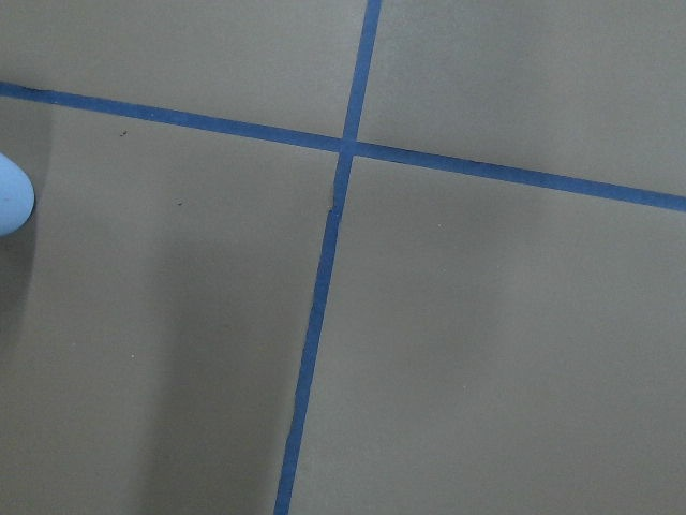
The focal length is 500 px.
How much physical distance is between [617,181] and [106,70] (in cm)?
37.1

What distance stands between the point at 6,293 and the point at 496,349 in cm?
35.1

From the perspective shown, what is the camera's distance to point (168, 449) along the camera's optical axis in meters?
0.350

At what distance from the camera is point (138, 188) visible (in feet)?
1.161

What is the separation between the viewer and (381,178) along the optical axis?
1.146 ft

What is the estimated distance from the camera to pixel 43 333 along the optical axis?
35.4 centimetres

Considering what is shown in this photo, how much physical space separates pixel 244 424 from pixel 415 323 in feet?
0.457

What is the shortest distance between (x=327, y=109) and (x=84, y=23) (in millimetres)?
188

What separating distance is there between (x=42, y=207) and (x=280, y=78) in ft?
0.637

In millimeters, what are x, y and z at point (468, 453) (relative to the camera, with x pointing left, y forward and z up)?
(-87, 344, -137)

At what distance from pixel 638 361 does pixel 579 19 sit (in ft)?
0.794

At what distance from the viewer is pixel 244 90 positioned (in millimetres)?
353

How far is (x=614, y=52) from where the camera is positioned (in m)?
0.347

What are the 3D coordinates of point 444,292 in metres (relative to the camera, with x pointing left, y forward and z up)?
(-0.070, 0.347, -0.026)

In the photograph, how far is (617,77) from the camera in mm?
346

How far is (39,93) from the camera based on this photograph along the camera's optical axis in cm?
35.7

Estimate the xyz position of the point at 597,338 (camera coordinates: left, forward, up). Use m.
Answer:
(-0.176, 0.344, -0.057)

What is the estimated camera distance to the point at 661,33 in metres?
0.346
